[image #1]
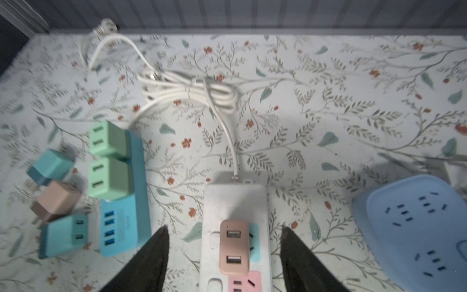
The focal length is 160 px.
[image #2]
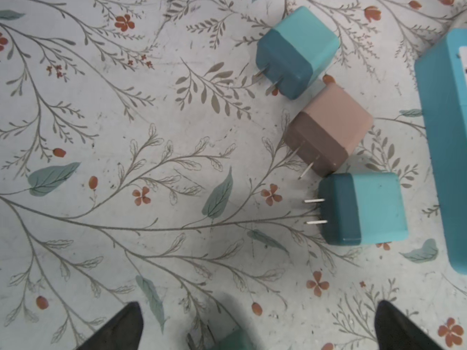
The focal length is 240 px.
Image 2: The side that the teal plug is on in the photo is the right.
